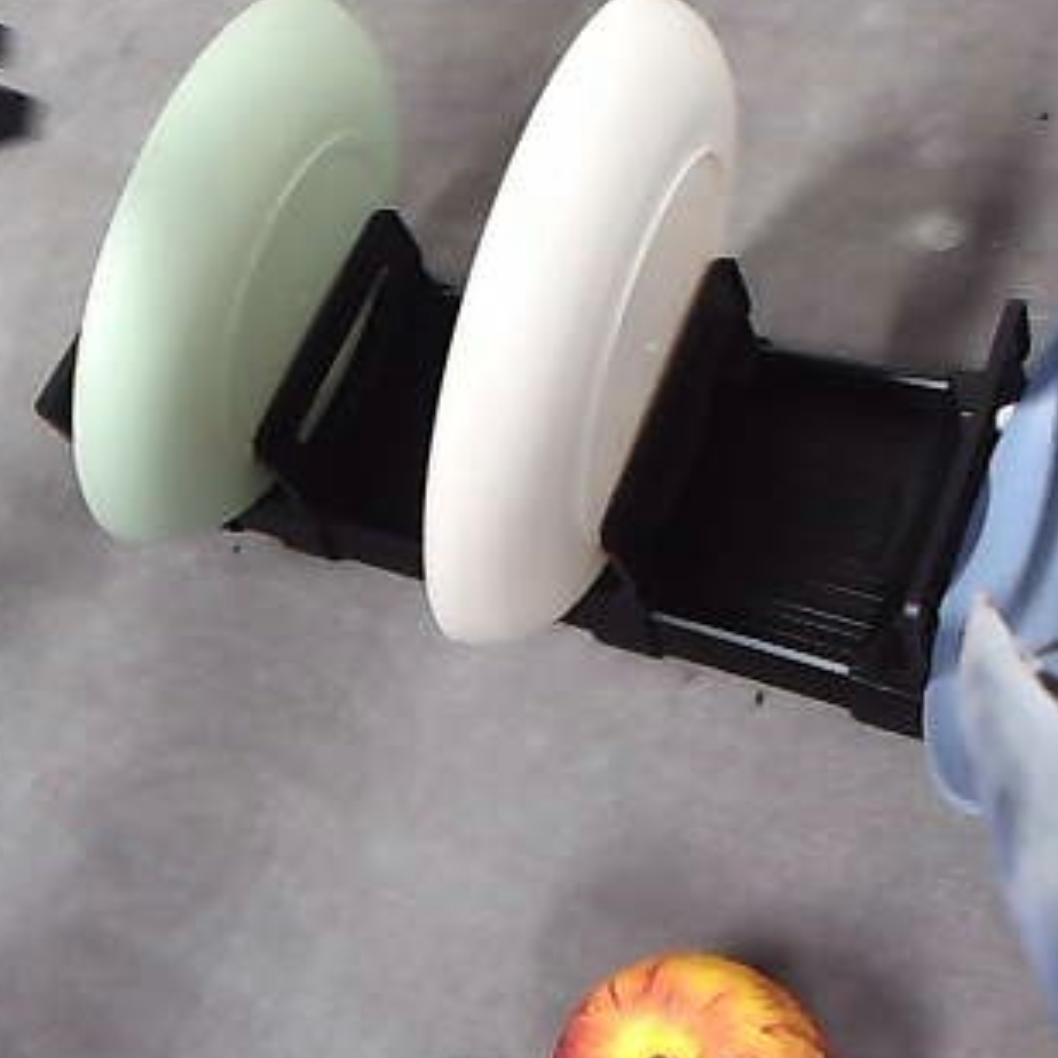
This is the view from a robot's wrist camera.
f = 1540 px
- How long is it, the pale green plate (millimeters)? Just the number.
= 185
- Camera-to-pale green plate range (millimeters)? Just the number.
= 476
